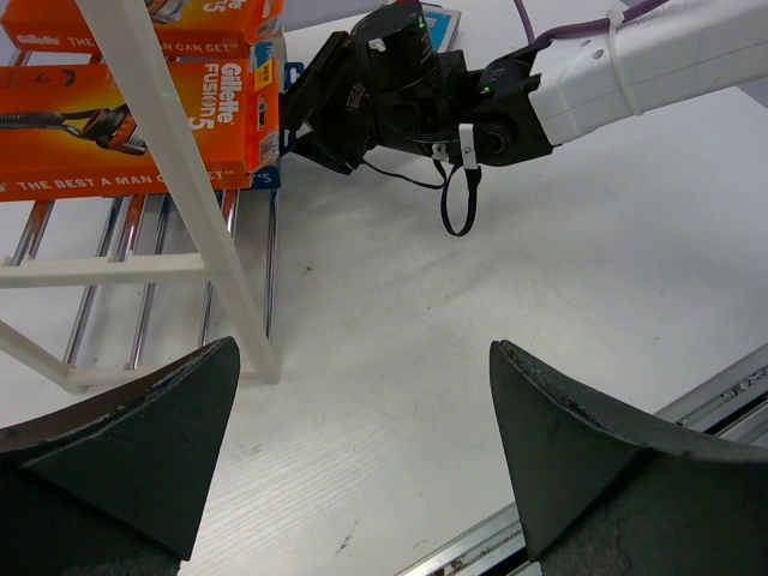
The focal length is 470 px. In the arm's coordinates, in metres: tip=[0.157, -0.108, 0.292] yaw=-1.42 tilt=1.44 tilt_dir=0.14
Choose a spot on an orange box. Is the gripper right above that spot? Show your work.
Orange box: pixel (70, 137)
Going straight down, the gripper lands at: (358, 491)
Gap right in the image ≈ -0.181 m
Gap up in the image ≈ 0.160 m
Image right, in the arm's axes = (cos(yaw), sin(yaw)) = (cos(-1.42), sin(-1.42)) = (0.150, -0.989)
Image up, in the arm's axes = (-sin(yaw), cos(yaw)) = (0.989, 0.150)
Move = gap right · image right + gap up · image up = -0.181 · (0.150, -0.989) + 0.160 · (0.989, 0.150) = (0.131, 0.203) m
Goal = tip + move = (0.157, -0.108) + (0.131, 0.203) = (0.288, 0.095) m
Length of the move = √(0.131² + 0.203²) = 0.242 m
Lined up (within 0.02 m)? 0.242 ≥ 0.02, so no
